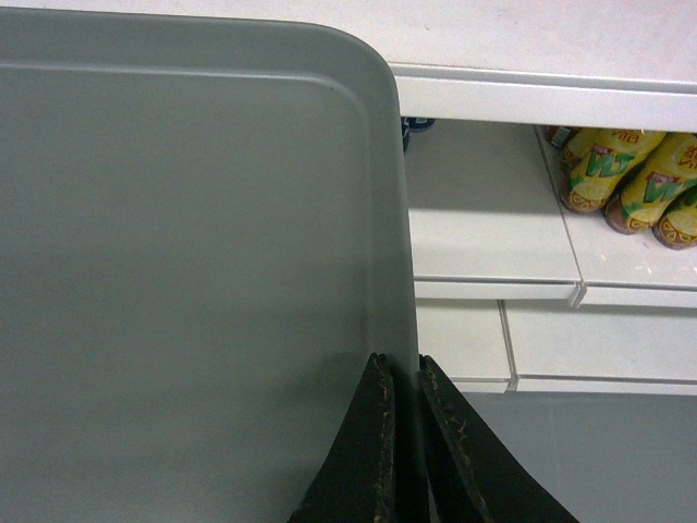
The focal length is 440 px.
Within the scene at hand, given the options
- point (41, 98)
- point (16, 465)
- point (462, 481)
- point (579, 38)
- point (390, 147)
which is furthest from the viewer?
point (579, 38)

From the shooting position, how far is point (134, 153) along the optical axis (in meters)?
0.136

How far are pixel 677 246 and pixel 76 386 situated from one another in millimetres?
740

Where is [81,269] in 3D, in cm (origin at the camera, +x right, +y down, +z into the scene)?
(-7.3, 0.0, 11.5)

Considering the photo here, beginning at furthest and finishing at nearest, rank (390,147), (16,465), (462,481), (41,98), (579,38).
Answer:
1. (579,38)
2. (41,98)
3. (390,147)
4. (16,465)
5. (462,481)

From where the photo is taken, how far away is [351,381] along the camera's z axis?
0.342 feet

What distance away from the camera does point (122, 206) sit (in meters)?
0.125

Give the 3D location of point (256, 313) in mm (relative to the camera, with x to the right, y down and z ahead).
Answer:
(-26, 11, 112)

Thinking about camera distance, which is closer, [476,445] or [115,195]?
[476,445]

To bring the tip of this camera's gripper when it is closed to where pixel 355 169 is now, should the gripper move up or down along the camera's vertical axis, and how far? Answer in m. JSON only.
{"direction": "up", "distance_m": 0.055}

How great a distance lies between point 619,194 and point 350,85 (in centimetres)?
58.8

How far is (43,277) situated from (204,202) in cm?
4.6

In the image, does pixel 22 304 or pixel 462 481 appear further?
pixel 22 304

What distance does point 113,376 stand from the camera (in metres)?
0.101

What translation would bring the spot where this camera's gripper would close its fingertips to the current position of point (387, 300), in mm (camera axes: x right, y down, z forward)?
(-2, -15, 6)

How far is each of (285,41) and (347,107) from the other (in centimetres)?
3.1

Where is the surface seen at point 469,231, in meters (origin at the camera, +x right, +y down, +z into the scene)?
(0.160, -0.054, 0.622)

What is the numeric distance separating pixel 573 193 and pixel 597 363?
35.4cm

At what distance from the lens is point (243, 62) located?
0.507 ft

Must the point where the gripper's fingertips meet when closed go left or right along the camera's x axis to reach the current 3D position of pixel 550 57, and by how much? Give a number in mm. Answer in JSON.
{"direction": "right", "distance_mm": 142}

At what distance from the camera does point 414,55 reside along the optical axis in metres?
0.328

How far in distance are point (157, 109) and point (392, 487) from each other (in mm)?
139

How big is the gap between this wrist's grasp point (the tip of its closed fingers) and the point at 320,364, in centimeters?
1.8

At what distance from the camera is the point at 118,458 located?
0.092m

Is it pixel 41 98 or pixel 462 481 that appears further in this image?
pixel 41 98

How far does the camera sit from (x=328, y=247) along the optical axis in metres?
0.124

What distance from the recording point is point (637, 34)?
365 mm
